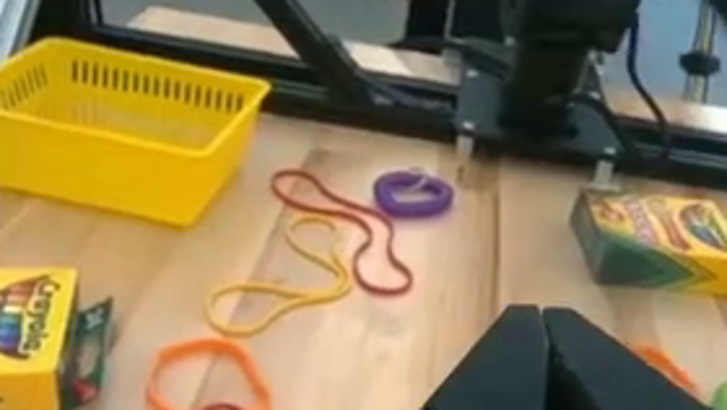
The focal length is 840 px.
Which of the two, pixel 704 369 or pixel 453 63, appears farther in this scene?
pixel 453 63

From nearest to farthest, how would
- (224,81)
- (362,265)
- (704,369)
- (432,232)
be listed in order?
1. (704,369)
2. (362,265)
3. (432,232)
4. (224,81)

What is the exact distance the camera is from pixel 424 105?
649mm

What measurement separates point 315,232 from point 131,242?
0.10 metres

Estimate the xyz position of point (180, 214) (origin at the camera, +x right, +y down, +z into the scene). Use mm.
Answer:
(-103, 5, 503)

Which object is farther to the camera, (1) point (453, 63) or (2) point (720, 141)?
(1) point (453, 63)

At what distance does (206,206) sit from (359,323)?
138mm

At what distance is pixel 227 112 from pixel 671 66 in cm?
96.4

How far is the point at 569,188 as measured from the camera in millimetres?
606

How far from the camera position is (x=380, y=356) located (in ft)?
1.40

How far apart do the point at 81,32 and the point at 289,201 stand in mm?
225

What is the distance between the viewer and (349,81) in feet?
2.12

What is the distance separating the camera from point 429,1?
1.13m

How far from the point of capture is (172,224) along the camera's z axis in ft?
1.67

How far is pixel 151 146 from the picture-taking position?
0.48 m

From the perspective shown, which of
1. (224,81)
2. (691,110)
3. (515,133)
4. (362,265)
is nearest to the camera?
(362,265)

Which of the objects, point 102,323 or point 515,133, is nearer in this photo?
point 102,323

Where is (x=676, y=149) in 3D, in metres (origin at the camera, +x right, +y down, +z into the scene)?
(0.254, -0.045, 0.656)

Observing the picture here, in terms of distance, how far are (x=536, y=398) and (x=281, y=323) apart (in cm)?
37.3

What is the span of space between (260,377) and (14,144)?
8.25 inches

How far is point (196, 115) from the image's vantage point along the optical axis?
1.922 ft

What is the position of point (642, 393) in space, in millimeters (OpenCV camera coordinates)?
(26, 18, 76)

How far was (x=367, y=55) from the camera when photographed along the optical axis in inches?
30.46
